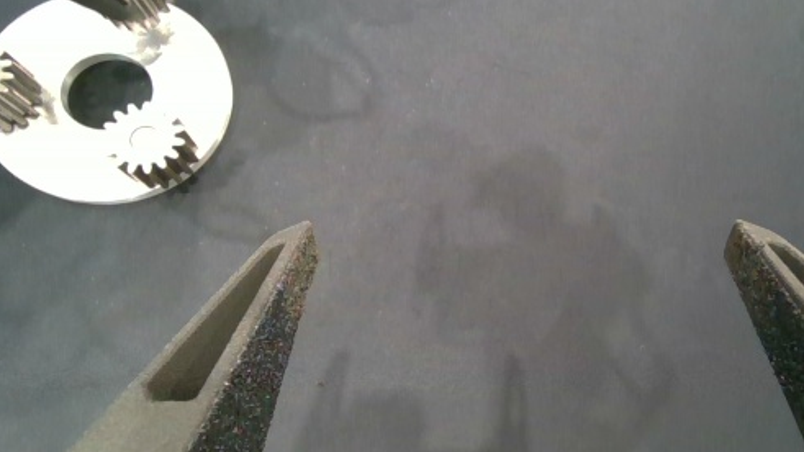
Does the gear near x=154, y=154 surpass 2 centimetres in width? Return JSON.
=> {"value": true}
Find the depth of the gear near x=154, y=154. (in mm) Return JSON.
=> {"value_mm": 302}
